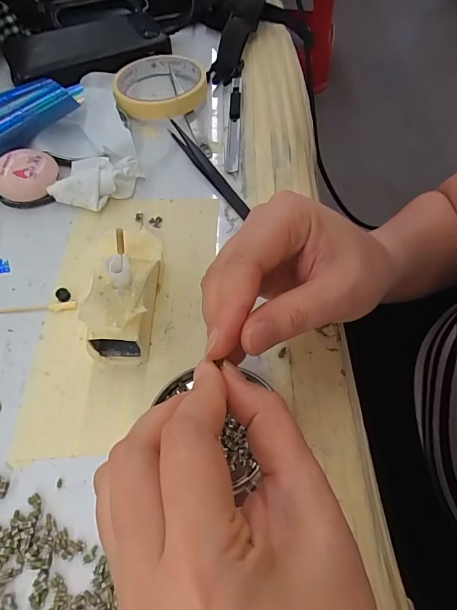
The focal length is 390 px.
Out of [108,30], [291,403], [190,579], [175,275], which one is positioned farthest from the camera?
[108,30]

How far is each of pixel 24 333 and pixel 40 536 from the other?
120 millimetres

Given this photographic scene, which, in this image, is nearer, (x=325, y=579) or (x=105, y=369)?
(x=325, y=579)

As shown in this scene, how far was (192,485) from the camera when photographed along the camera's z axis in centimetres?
11.2

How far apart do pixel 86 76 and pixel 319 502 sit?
420mm

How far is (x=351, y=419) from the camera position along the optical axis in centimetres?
23.3

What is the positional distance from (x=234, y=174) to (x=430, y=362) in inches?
9.48

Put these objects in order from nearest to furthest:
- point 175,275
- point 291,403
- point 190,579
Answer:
point 190,579
point 291,403
point 175,275

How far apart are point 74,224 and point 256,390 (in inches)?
8.54

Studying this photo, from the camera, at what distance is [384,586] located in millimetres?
189

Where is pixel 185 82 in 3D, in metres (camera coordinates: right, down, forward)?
(-0.045, -0.231, 0.408)

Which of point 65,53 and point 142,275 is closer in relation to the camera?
point 142,275

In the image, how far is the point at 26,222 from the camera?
0.306 m

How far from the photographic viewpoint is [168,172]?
339 mm

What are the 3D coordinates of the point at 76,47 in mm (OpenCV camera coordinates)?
(-150, -255, 389)

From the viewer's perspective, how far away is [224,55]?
401mm

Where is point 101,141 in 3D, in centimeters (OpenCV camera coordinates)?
(-11.1, -14.3, 34.5)

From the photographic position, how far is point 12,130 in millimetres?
313

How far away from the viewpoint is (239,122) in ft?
1.188

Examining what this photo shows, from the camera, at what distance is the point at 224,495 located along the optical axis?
0.370 ft

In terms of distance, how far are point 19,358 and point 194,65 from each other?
31.3 cm

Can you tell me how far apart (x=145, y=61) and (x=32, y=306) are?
0.281 m
